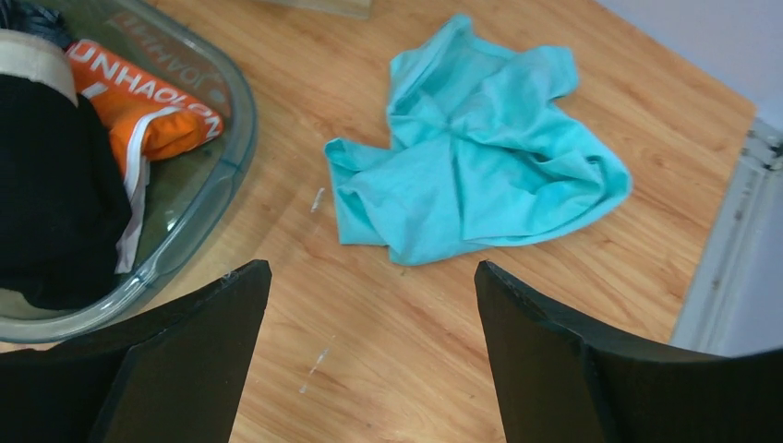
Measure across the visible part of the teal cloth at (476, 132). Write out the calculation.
Actual span ≈ 22.4 cm
Edges: (328, 160), (567, 116)
Apparent span = √((567 − 328)² + (160 − 116)²) = 243 px
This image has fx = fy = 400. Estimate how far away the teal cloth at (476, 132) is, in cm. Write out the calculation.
Depth = focal length × actual span ÷ apparent span = 400 × 22.4 ÷ 243 = 36.9 cm
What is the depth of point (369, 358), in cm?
35.5
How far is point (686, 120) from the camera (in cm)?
47.2
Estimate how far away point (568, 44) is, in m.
0.47
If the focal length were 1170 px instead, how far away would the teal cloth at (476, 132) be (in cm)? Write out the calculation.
Depth = focal length × actual span ÷ apparent span = 1170 × 22.4 ÷ 243 = 107.9 cm
